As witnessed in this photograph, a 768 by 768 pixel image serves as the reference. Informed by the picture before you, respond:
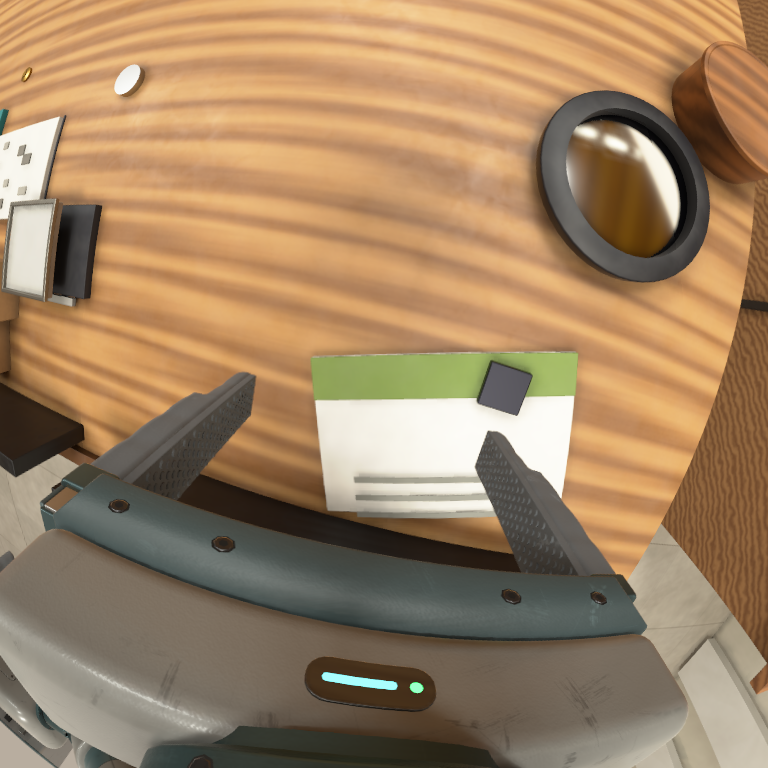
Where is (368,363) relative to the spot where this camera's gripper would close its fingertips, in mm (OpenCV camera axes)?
(-9, -44, 212)

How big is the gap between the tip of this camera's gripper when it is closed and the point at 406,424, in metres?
0.23

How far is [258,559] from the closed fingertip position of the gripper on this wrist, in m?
0.14

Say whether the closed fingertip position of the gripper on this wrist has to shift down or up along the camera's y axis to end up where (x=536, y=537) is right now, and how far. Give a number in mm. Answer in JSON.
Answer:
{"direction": "down", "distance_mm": 34}

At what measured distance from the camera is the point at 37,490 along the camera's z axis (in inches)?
70.55

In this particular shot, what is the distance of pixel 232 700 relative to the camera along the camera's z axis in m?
0.04

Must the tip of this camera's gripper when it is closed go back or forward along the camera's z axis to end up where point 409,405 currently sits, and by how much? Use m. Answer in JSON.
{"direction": "forward", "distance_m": 0.222}

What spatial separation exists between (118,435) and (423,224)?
533 millimetres

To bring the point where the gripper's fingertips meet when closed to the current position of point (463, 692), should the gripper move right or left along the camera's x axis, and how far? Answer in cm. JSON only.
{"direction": "right", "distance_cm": 2.0}

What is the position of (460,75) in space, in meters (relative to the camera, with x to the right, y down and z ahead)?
(0.087, -0.351, 0.335)

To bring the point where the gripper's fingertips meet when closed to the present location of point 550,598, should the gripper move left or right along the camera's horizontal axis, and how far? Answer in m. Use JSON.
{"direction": "right", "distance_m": 0.044}

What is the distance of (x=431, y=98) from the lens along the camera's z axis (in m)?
0.35

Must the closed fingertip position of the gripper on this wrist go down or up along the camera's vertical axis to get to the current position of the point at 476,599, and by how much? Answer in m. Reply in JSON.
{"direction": "down", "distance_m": 0.021}

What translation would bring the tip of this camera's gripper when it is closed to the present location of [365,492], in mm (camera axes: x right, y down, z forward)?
(-15, 112, 256)

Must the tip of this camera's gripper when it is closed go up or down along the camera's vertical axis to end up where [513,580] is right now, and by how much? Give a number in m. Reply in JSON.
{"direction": "down", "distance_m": 0.022}

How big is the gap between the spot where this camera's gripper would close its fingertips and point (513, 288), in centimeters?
26.8

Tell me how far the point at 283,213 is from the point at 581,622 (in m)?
0.44

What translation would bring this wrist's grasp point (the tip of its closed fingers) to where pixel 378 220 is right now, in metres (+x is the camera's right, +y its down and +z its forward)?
(0.002, -0.197, 0.183)

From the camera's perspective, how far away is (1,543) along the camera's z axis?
213.9 centimetres

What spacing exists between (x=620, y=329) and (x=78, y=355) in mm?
763
